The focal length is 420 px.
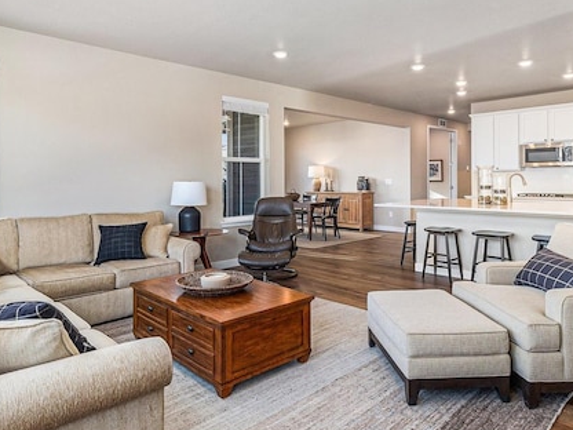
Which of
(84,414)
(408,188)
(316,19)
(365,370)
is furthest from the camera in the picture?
(408,188)

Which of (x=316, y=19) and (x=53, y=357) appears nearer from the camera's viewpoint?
(x=53, y=357)

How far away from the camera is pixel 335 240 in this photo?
27.6ft

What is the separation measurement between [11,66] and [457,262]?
17.3ft

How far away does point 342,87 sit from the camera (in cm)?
639

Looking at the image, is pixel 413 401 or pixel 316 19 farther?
pixel 316 19

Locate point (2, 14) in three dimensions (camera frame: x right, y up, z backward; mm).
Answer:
(-2469, 1742, -3460)

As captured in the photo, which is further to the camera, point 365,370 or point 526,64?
point 526,64

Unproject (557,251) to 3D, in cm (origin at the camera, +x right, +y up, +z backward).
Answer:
(194, -25, -305)

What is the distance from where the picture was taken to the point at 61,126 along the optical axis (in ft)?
13.7

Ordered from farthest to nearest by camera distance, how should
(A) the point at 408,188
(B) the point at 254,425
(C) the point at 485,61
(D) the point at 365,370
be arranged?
(A) the point at 408,188 > (C) the point at 485,61 > (D) the point at 365,370 > (B) the point at 254,425

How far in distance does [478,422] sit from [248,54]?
4042 mm

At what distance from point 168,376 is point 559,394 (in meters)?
2.22

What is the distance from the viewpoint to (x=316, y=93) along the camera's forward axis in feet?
22.1

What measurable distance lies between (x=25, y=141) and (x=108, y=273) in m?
1.62

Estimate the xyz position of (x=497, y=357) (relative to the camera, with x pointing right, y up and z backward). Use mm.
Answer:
(1141, -763, -2329)

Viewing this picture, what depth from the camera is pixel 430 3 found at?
3297mm

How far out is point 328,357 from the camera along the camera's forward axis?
2.97 meters

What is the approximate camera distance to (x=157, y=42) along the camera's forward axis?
13.8ft

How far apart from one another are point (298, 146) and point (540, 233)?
306 inches

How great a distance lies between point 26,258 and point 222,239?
251 centimetres

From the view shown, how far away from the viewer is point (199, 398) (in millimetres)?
2437

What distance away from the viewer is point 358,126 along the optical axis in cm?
1015
